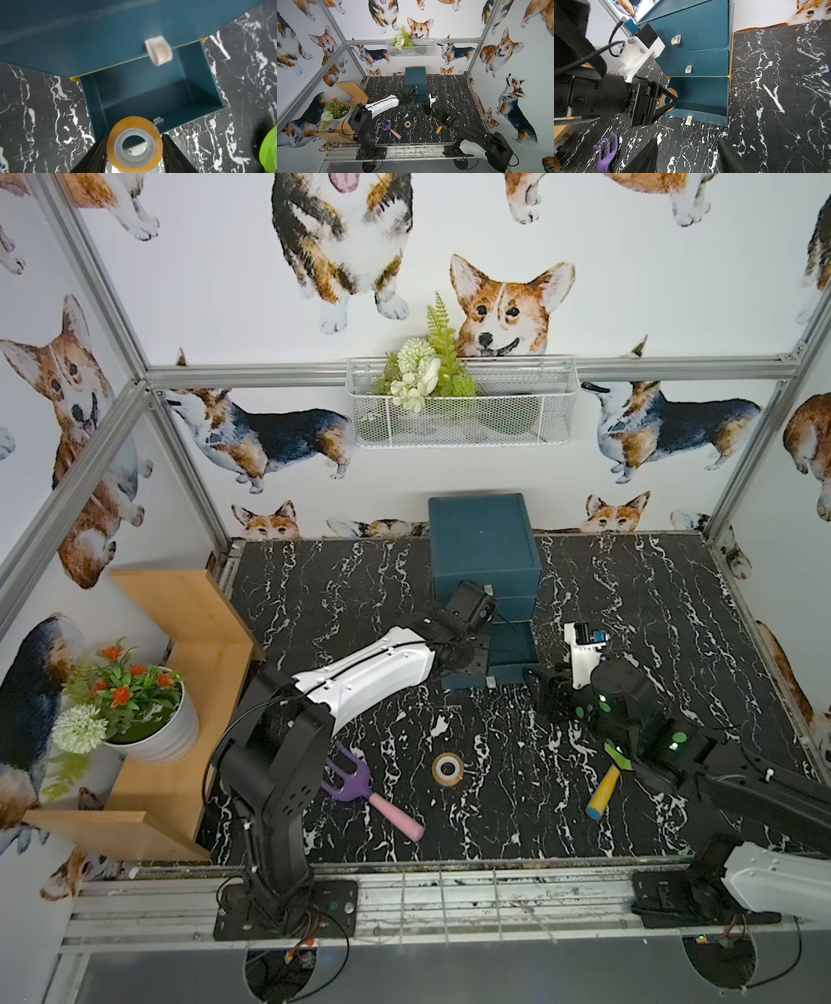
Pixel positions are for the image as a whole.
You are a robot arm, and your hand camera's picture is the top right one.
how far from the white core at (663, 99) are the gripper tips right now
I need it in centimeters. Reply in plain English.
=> Distance from the fingertips to the white core at (663, 99): 13.8 cm.
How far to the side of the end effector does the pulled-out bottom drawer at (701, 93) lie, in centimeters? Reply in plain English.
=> In the left-right direction, the pulled-out bottom drawer at (701, 93) is displaced from the claw by 4.0 cm right.
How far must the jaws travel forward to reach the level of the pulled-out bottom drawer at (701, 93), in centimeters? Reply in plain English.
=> The axial distance from the jaws to the pulled-out bottom drawer at (701, 93) is 21.9 cm.
